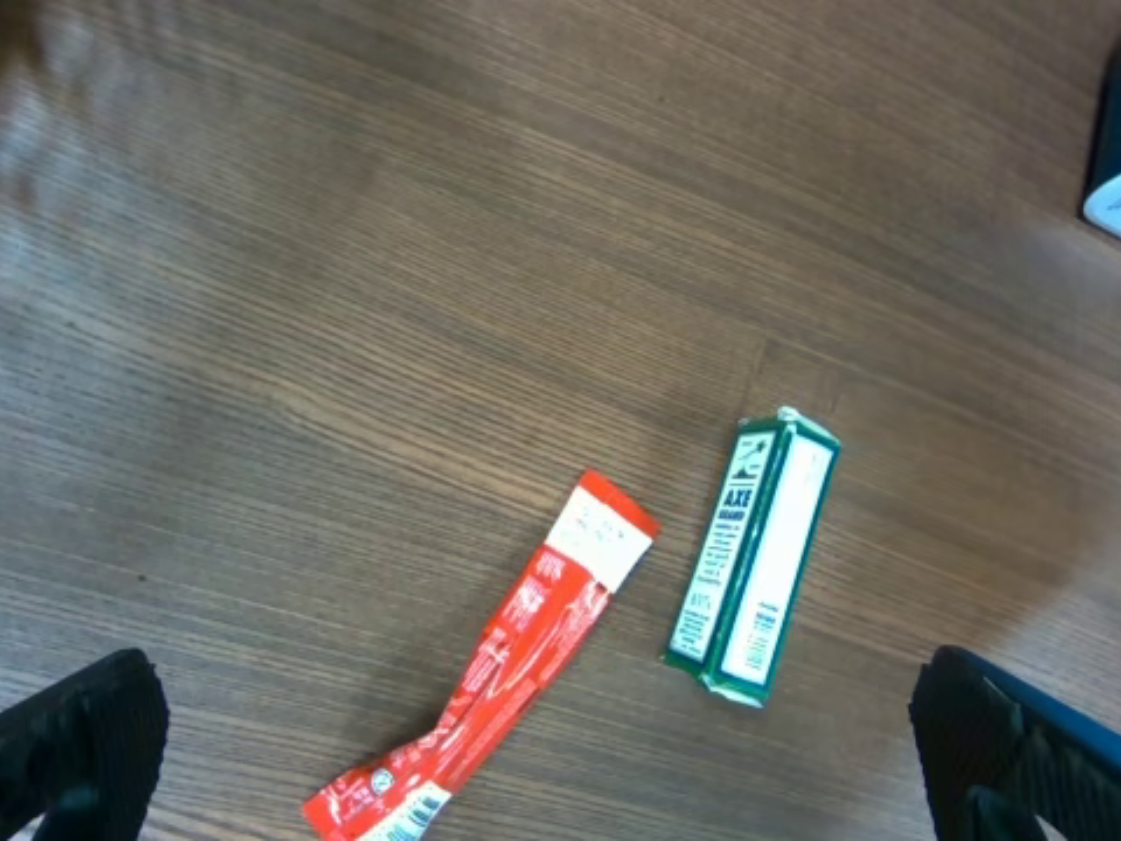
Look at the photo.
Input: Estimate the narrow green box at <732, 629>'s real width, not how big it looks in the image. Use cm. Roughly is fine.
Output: 4 centimetres
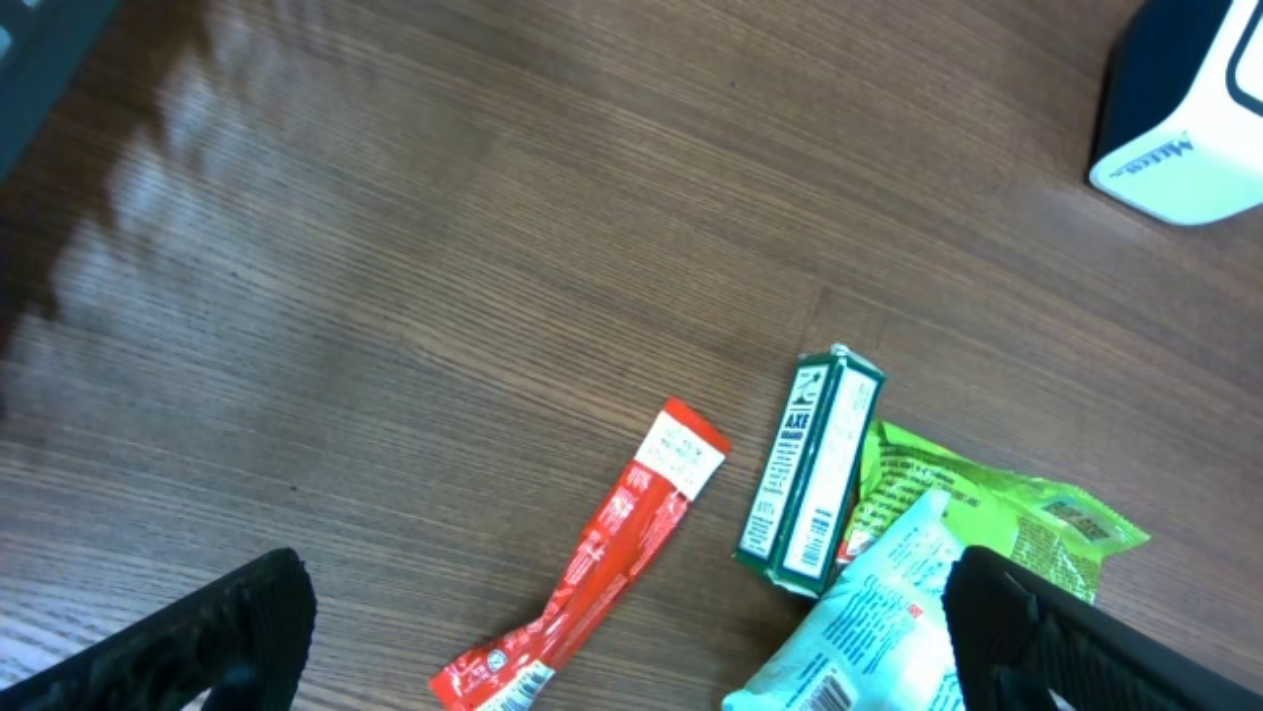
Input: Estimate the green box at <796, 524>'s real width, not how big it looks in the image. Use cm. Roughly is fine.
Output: 4 centimetres
